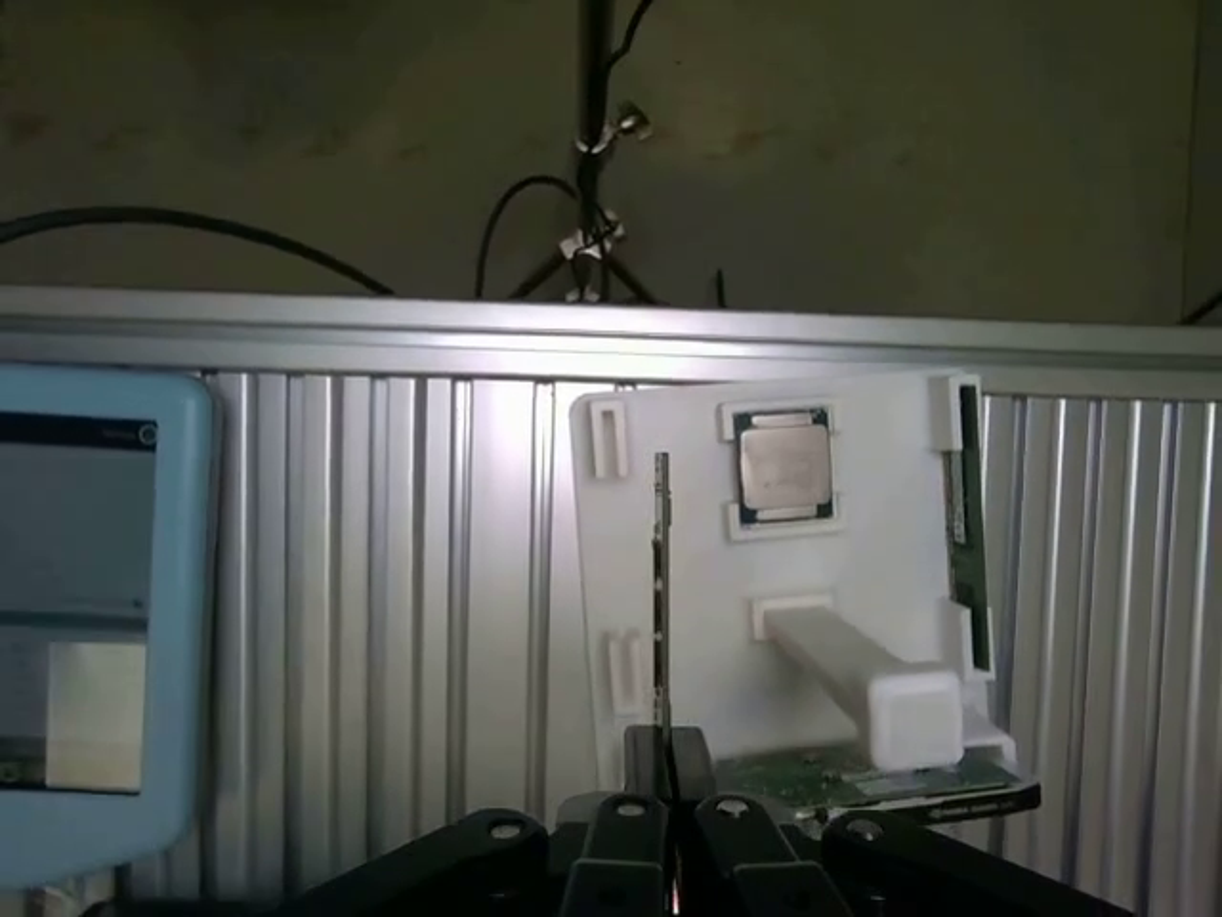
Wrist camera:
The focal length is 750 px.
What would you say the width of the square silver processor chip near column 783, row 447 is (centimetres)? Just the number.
4.3

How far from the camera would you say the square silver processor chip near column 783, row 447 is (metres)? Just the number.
0.352

